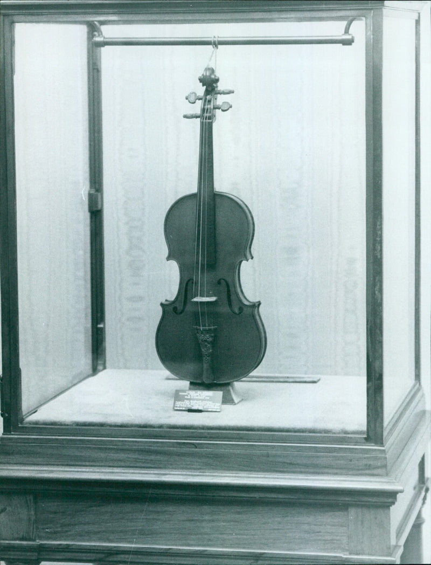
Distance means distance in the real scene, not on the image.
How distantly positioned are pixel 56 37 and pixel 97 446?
0.92m

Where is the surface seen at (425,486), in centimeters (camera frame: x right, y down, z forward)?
(52, 51, 226)

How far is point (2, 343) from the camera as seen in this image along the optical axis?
182cm

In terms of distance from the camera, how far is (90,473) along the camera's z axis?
1.76m

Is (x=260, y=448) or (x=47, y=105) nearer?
(x=260, y=448)

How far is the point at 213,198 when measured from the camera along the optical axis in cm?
194

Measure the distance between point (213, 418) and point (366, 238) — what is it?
49 centimetres

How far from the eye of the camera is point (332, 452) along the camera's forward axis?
1.71 metres

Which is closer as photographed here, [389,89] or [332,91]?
[389,89]

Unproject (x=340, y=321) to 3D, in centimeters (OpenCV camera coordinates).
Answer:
(31, 10, 224)

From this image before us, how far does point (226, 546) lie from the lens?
175 centimetres

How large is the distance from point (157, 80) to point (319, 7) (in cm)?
70

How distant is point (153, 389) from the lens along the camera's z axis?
2.12 metres

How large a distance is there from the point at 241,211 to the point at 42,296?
19.5 inches

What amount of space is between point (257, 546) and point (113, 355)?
2.63 feet

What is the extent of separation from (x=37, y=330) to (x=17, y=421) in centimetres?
26

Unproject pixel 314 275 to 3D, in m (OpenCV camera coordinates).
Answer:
(0.24, -0.02, 2.23)

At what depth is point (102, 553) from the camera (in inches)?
70.6

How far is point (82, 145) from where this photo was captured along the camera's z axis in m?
2.31

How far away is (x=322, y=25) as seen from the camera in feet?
7.00

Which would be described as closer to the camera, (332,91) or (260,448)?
(260,448)
